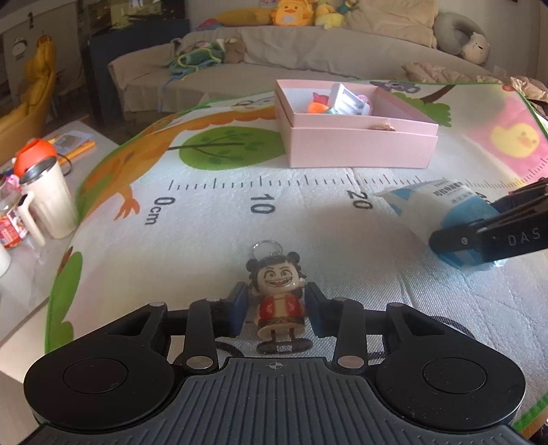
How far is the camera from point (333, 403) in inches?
1.81

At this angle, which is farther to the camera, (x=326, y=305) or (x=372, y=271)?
(x=372, y=271)

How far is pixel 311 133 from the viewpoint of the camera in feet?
0.86

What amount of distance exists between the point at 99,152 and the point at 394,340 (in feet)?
2.73

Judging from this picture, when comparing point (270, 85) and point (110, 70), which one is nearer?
point (270, 85)

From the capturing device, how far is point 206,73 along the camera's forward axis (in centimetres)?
117.6

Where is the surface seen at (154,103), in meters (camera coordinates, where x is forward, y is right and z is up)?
(1.290, -0.723, 0.732)

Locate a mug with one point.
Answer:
(48, 202)

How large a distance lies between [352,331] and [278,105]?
14.01 inches

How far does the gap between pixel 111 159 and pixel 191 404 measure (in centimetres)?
54.7

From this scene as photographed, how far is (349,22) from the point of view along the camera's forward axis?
3.147 feet

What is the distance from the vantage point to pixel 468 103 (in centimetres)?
47.2

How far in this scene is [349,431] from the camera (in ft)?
0.12

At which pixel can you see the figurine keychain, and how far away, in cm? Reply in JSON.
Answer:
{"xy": [279, 301], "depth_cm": 13.2}

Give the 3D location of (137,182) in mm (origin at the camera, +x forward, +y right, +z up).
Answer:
(277, -167, 52)

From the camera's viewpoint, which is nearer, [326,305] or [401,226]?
[326,305]

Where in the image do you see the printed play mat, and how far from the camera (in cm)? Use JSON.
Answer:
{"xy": [206, 219], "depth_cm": 22.8}

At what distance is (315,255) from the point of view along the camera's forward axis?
0.20 m

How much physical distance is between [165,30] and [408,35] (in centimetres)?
195.1

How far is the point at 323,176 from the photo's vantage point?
0.28 m
